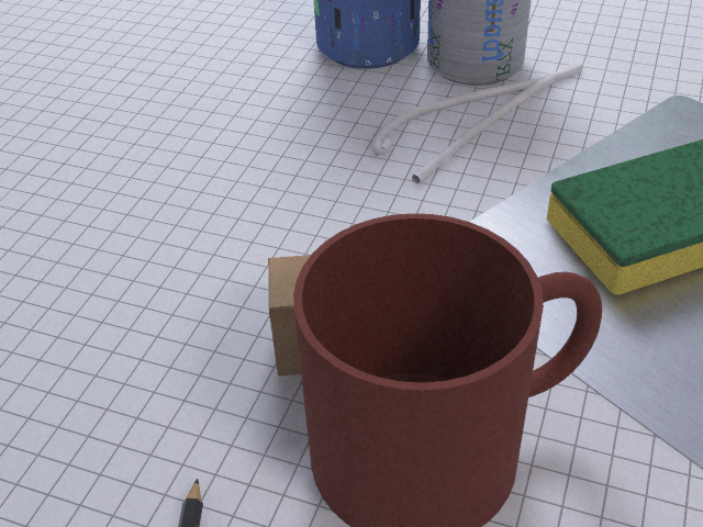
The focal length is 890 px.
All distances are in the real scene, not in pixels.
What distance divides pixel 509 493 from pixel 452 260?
0.097 meters

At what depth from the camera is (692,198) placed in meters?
0.456

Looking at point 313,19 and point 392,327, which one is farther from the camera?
point 313,19

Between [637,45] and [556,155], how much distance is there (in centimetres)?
14.8

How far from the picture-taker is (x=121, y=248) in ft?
1.583

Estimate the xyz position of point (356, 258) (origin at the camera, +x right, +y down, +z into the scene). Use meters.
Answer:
(0.002, -0.002, 0.350)

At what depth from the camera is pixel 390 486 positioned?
0.322 meters

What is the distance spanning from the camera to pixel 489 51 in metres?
0.569

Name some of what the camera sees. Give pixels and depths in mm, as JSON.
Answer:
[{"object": "mug", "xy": [422, 332], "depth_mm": 387}]

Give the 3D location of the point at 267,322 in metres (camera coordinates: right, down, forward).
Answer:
(-0.041, 0.029, 0.439)

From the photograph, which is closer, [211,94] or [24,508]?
[24,508]

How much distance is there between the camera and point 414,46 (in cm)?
61.4

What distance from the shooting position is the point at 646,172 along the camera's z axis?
47.2 centimetres

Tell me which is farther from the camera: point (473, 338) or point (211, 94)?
point (211, 94)

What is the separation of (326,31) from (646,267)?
0.280 m

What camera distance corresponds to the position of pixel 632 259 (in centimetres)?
42.6

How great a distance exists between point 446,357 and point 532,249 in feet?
0.343

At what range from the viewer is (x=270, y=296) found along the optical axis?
38.7 centimetres
